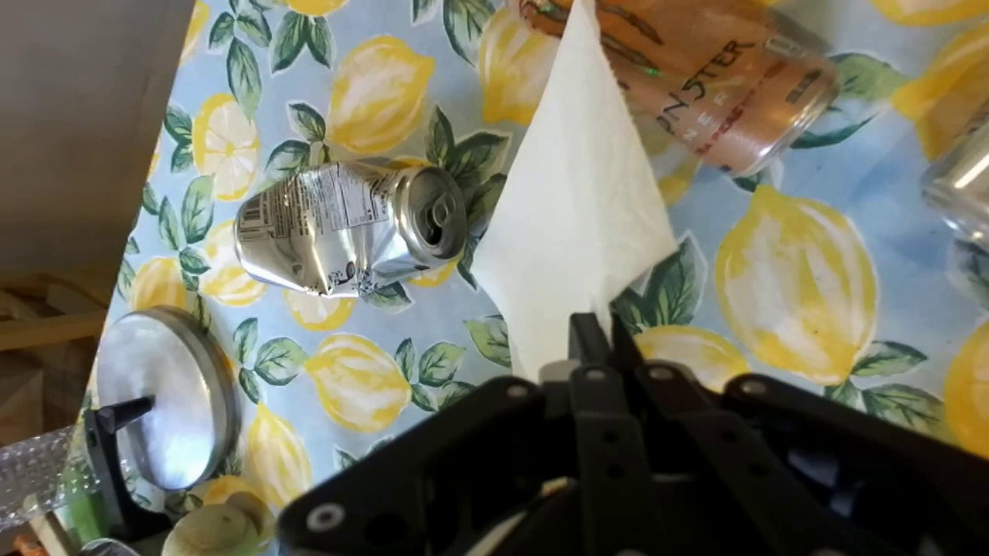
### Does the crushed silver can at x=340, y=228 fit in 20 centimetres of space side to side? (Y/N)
Y.

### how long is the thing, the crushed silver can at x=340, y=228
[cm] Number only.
15.1

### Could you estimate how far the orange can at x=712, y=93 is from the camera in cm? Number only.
22.7

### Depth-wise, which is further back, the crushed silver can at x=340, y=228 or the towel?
crushed silver can

